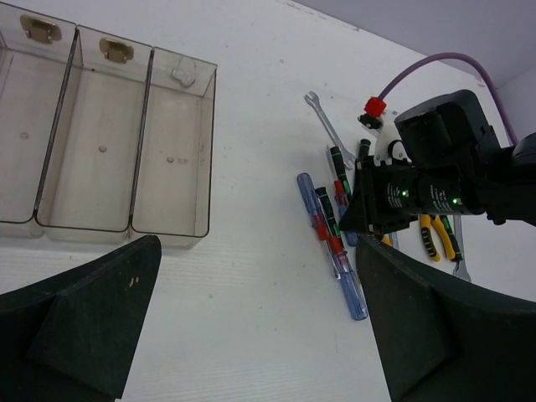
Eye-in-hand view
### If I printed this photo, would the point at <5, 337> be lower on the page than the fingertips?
yes

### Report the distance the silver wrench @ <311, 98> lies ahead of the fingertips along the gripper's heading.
~401 millimetres

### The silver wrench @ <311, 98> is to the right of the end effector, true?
yes

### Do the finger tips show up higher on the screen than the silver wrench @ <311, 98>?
no

